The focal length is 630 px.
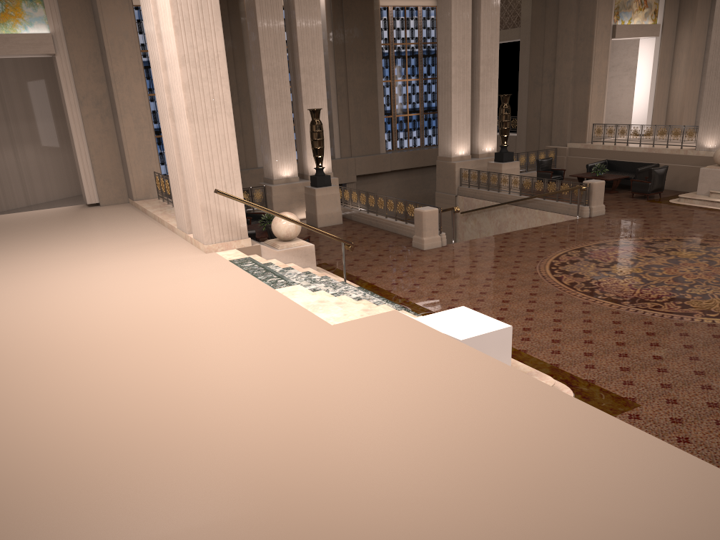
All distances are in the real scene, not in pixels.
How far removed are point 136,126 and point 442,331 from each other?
10.5 metres

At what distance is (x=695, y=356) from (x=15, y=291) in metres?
8.62

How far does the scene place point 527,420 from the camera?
4.33 m

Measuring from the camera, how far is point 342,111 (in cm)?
2489

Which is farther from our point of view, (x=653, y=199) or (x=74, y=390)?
(x=653, y=199)

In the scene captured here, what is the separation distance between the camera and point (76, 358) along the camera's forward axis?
5915mm

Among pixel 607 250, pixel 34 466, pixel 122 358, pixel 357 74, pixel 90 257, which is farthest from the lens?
pixel 357 74

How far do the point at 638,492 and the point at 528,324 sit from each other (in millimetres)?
5392

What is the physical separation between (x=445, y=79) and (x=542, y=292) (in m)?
10.9

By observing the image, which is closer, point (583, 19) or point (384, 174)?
point (583, 19)

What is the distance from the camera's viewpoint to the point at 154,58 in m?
10.2

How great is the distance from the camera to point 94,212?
1416 centimetres

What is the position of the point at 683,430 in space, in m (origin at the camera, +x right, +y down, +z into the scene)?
(3.09, 1.52, 5.88)

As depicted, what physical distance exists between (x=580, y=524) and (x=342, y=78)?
23094 millimetres

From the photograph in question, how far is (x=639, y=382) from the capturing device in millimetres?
6891

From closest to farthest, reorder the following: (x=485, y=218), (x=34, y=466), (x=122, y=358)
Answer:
(x=34, y=466), (x=122, y=358), (x=485, y=218)

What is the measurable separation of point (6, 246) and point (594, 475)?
10831 mm

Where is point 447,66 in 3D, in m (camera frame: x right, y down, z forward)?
(2.53, -5.84, 19.09)

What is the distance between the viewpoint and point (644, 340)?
800 cm

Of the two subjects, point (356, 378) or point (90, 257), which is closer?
point (356, 378)

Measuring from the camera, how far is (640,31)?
22.1 metres

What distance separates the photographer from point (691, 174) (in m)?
17.7

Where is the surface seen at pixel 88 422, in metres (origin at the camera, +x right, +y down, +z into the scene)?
(-2.06, 1.15, 4.66)
